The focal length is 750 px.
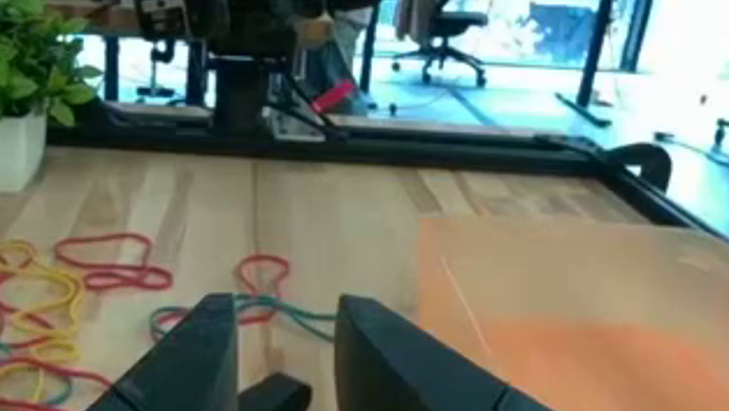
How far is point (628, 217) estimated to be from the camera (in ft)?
2.372

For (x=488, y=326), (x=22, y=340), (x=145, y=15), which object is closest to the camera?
(x=22, y=340)

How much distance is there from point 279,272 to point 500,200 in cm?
27.2

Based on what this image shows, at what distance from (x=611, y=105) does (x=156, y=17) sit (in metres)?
4.440

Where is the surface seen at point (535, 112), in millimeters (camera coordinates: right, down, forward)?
(908, -511, 4387)

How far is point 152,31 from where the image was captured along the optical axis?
57.1 centimetres

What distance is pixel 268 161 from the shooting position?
2.471 ft

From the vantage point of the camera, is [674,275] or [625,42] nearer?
[674,275]

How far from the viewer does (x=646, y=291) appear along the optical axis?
51.4 centimetres

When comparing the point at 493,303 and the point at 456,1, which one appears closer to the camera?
the point at 493,303

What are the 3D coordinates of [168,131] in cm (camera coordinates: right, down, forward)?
(-19.6, -7.4, 73.6)

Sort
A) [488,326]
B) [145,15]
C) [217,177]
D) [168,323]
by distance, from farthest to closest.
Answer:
[217,177]
[145,15]
[488,326]
[168,323]

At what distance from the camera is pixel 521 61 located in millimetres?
4670

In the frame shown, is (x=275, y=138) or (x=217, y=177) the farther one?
(x=275, y=138)

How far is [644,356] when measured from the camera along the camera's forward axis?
1.592 feet

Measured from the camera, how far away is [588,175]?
0.821 meters

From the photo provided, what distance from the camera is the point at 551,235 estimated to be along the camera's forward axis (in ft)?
1.627

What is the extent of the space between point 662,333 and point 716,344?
0.031 m

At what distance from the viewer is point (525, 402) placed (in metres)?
0.078

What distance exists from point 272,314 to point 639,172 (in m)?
0.478

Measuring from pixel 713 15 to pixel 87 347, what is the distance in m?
4.783

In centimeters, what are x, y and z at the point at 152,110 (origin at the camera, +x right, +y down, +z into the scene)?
(-23.5, -10.5, 81.2)

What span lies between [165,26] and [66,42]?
0.090 meters
